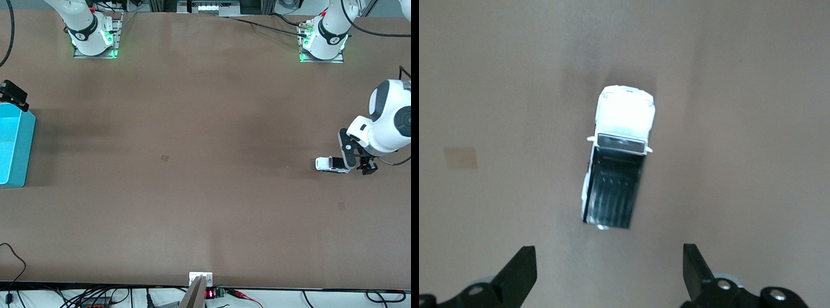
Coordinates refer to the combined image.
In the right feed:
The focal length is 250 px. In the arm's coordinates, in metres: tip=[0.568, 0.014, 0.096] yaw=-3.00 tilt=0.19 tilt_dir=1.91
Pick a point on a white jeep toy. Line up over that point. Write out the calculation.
White jeep toy: at (617, 159)
Spot straight below the gripper: (612, 209)
Offset right in the image ≈ 0.006 m
Offset up in the image ≈ 0.046 m
Image right, in the arm's axes = (cos(yaw), sin(yaw)) = (cos(-3.00), sin(-3.00)) = (-0.990, -0.141)
Image up, in the arm's axes = (-sin(yaw), cos(yaw)) = (0.141, -0.990)
Move = offset right * image right + offset up * image up = 0.006 * (-0.990, -0.141) + 0.046 * (0.141, -0.990) = (0.001, -0.046) m
New position = tip + move = (0.568, 0.014) + (0.001, -0.046) = (0.569, -0.032) m
Distance to move = sqrt(0.001^2 + (-0.046)^2) = 0.046 m
Already lined up (within 0.02 m)? 0.046 >= 0.02, so no
